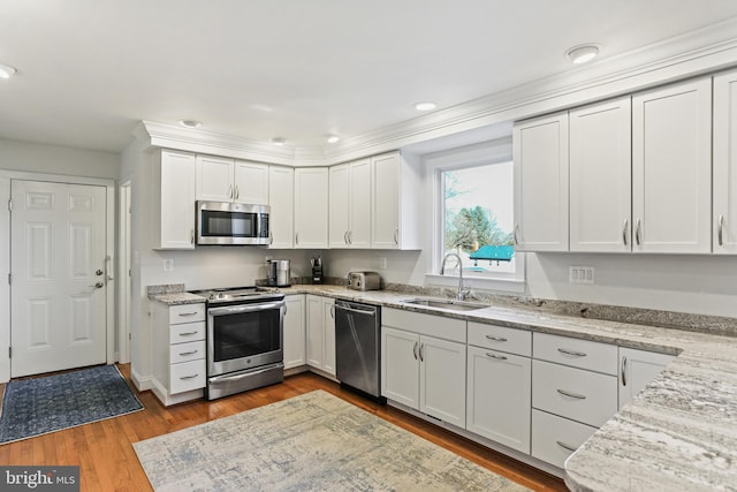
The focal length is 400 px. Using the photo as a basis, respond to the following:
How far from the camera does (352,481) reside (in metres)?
1.93

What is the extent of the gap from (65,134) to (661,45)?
16.0 ft

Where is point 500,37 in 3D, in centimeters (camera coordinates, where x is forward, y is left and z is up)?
(211, -69, 109)

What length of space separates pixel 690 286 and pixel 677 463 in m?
1.98

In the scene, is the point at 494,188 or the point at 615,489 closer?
the point at 615,489

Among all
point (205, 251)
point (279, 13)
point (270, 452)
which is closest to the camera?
point (279, 13)

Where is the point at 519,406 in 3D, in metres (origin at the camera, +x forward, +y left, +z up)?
(2.47, -0.93, -0.98)

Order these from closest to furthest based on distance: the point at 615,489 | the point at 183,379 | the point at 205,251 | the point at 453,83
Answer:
the point at 615,489 → the point at 453,83 → the point at 183,379 → the point at 205,251

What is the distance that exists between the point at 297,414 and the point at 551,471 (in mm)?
1603

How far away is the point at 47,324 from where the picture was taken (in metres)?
4.37

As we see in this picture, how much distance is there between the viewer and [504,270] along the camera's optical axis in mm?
3373

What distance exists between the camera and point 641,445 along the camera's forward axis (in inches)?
35.2

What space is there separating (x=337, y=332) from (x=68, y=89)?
283cm

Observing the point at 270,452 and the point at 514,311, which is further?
the point at 514,311

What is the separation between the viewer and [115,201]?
15.6 feet

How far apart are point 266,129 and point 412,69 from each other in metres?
1.78

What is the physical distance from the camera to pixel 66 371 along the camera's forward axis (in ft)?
14.5

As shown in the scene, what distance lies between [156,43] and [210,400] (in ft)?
9.36

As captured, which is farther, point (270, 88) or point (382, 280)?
point (382, 280)

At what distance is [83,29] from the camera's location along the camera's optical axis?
2.04 meters

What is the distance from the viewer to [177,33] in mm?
2080

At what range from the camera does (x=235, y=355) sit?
3740 millimetres

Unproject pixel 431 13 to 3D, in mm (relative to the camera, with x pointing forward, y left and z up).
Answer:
(1904, -297, 1100)
